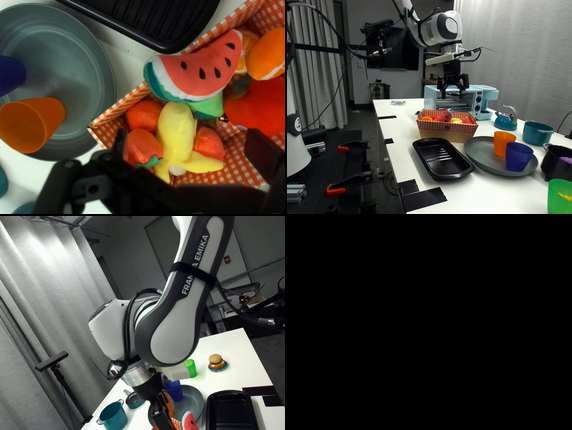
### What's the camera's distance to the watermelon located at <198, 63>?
~0.198 m

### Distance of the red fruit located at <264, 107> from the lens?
~0.243 m

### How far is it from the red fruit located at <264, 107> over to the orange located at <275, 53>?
~0.060 m

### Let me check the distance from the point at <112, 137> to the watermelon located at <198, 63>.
~0.157 m

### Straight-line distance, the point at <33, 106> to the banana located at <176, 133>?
~0.199 m

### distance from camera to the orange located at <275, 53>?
~0.216 m

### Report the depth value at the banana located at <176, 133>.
~0.272 m

